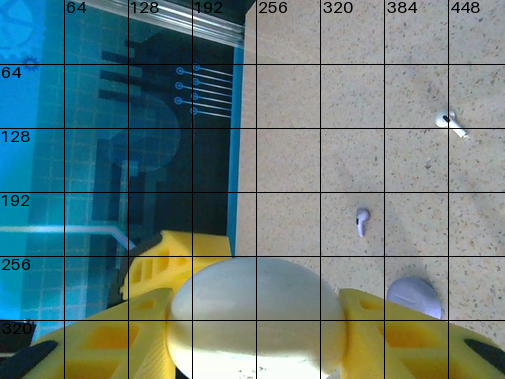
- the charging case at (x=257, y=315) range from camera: 0.07 metres
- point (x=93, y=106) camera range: 0.66 metres
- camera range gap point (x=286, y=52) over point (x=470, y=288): 0.29 metres
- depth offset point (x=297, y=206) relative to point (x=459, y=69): 0.21 metres
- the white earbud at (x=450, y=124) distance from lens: 0.26 metres
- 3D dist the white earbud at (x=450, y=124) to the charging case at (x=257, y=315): 0.27 metres
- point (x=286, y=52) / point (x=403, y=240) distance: 0.39 metres
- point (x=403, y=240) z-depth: 0.31 metres
